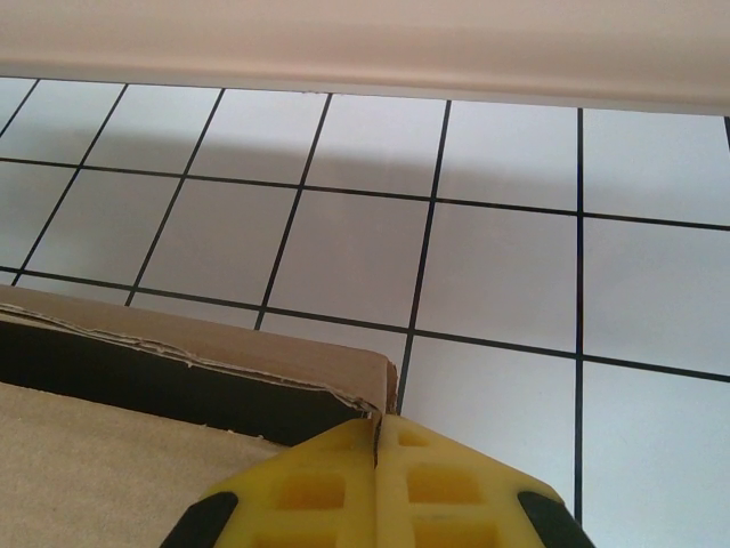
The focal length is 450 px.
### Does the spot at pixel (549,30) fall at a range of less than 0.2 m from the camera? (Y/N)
N.

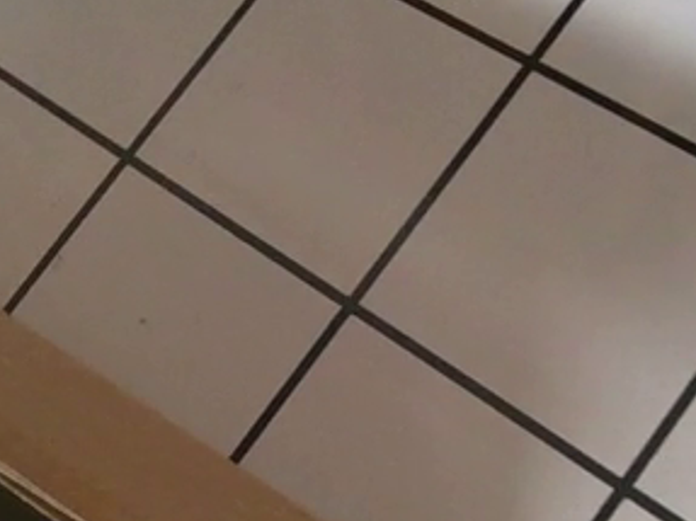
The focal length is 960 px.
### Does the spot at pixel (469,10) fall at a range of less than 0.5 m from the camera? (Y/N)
Y.

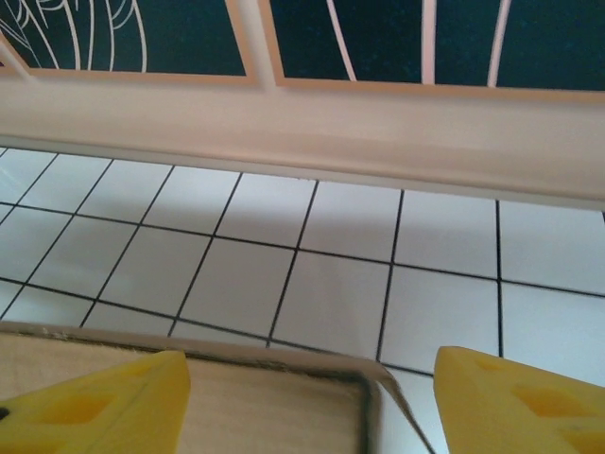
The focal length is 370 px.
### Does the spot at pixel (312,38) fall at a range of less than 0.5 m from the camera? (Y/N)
Y.

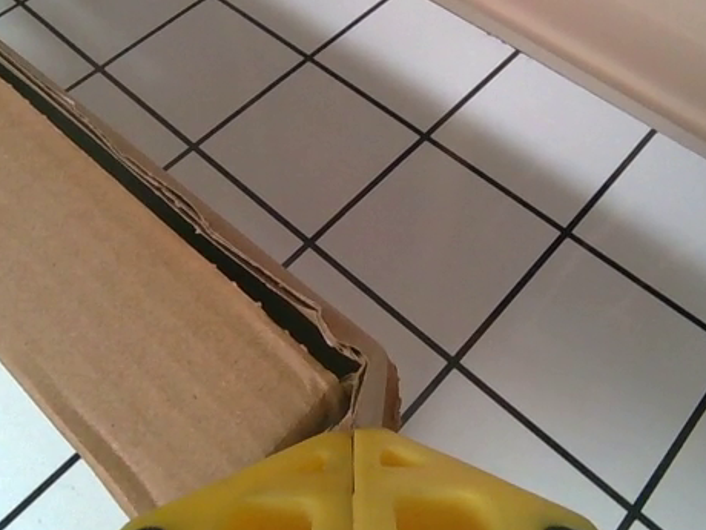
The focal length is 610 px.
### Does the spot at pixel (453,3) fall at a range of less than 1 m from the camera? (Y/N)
Y.

